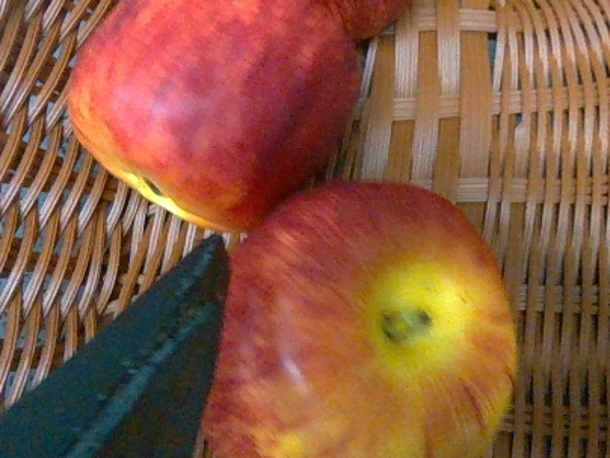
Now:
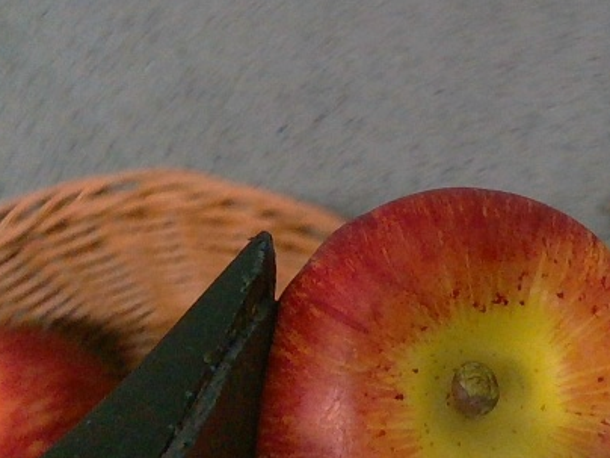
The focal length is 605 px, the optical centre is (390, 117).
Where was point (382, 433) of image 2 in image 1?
moved
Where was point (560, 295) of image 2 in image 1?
moved
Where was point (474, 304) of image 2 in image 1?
moved
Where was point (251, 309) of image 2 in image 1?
on the gripper
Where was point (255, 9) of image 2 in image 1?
out of view
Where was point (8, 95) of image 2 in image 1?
out of view
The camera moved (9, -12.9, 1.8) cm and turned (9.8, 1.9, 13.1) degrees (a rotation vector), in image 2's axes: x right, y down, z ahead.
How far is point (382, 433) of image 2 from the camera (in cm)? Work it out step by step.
In image 1: it moved, so can't triangulate
Depth: about 7.5 cm
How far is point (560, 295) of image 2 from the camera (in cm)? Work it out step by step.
In image 1: it moved, so can't triangulate
Depth: about 8.3 cm
